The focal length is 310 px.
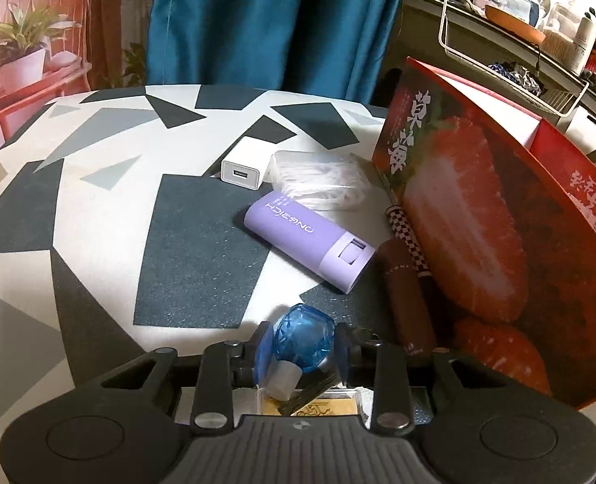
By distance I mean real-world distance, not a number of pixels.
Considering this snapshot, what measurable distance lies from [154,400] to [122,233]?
17.2cm

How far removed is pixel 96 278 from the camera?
6.80 inches

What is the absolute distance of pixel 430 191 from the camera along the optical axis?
22.3 centimetres

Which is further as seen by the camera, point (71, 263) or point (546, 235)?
point (71, 263)

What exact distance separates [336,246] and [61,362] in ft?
0.619

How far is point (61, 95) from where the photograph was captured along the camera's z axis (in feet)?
1.940

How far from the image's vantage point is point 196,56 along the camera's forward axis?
1.375ft

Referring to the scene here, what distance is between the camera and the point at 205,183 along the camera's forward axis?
259 millimetres

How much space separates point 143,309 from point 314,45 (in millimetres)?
482

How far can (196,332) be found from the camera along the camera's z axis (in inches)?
6.51

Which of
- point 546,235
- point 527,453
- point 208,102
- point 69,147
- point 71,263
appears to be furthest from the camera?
point 208,102

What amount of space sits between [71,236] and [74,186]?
0.069m

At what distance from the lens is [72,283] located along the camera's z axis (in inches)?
6.50

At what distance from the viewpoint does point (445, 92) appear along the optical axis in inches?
7.75

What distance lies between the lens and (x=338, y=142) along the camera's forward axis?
1.176 feet

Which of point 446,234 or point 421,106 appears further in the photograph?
point 421,106

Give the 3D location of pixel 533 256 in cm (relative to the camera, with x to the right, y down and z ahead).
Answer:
(11.7, 0.6, 12.1)

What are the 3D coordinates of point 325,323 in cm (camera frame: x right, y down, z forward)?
(1.3, 4.0, 14.7)

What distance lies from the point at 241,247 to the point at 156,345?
0.091 metres

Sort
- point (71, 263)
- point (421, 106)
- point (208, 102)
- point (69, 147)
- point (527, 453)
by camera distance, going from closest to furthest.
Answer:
1. point (527, 453)
2. point (71, 263)
3. point (421, 106)
4. point (69, 147)
5. point (208, 102)

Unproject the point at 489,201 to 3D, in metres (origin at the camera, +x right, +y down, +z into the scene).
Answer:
(0.112, -0.025, 0.156)

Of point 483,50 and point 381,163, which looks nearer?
point 381,163

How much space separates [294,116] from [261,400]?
0.353 m
